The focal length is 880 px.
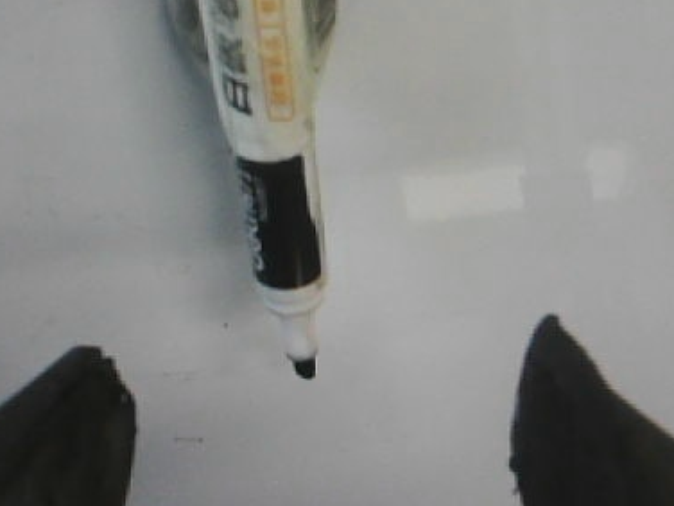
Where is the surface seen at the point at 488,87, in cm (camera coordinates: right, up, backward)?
(3.1, 3.4, -18.1)

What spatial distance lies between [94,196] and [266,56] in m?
0.06

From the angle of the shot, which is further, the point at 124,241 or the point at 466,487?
the point at 466,487

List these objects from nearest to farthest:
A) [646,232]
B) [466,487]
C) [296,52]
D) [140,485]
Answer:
[296,52], [646,232], [140,485], [466,487]

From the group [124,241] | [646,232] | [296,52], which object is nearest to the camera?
[296,52]

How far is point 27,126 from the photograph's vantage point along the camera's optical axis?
17.1cm

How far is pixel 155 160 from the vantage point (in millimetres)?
180

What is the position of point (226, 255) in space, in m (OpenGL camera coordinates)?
(-0.025, -0.001, -0.198)

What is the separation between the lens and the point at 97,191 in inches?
7.20

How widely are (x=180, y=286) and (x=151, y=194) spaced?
26 millimetres

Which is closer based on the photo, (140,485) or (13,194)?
(13,194)

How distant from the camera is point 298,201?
0.16 metres

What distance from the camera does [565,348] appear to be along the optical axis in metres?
0.11

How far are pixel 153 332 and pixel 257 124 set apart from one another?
0.262 ft

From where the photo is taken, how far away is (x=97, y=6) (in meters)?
0.16

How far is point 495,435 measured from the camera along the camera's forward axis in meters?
0.25

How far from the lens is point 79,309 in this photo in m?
0.20

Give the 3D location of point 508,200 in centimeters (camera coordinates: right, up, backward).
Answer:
(3.9, 1.2, -20.1)

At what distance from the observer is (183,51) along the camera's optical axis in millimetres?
167

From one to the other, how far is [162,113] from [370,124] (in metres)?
0.04

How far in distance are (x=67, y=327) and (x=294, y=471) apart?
8.1cm

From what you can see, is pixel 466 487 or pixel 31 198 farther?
pixel 466 487

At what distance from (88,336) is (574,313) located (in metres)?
0.12
